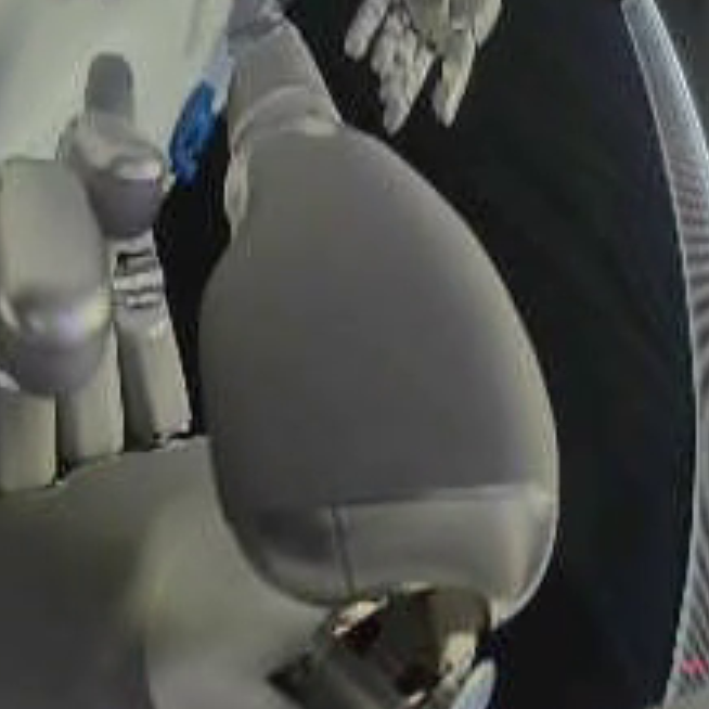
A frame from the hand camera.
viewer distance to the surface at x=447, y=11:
13.6 inches
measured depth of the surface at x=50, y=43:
4.3 inches
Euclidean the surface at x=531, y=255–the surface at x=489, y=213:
6.7 inches
